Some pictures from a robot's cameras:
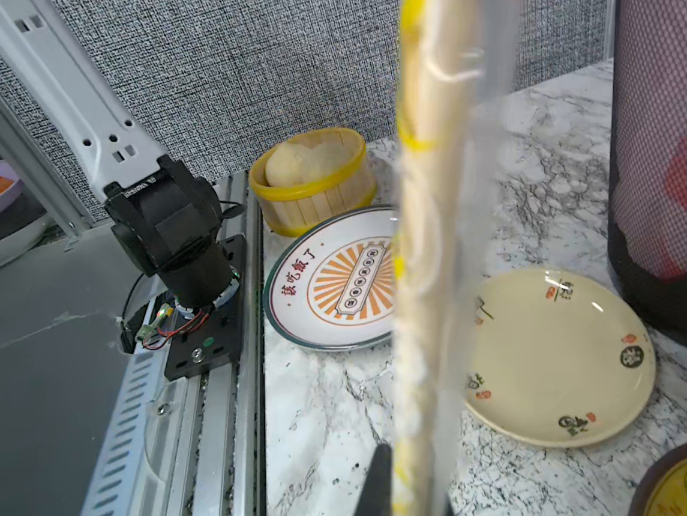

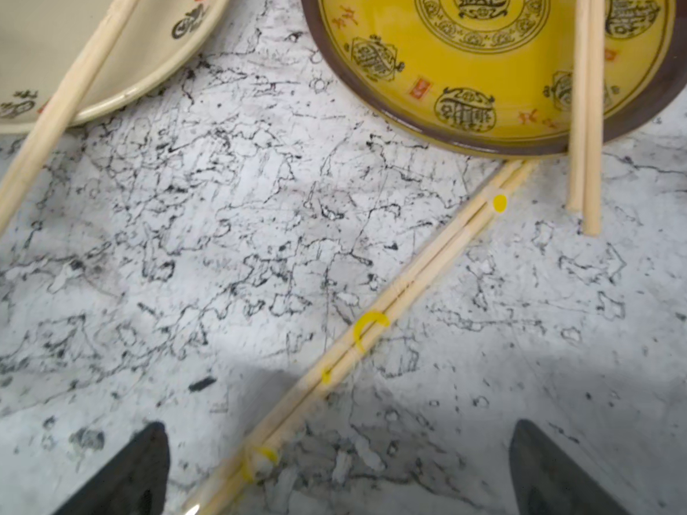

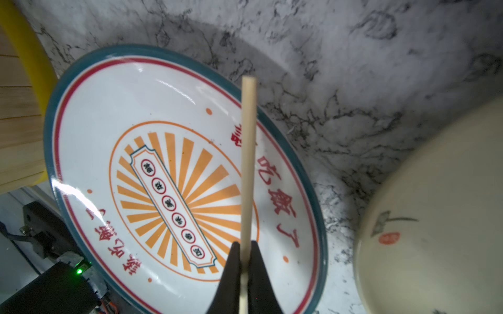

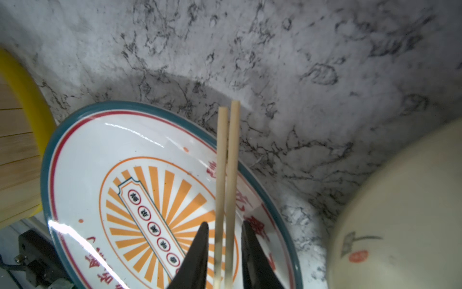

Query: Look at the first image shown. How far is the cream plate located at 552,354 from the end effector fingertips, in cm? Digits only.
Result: 25.6
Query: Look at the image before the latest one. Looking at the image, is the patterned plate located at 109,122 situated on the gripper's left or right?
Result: left
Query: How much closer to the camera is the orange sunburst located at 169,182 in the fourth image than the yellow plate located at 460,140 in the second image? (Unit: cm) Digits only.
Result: 2.1
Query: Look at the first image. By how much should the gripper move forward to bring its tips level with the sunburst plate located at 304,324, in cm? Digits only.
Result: 25.7
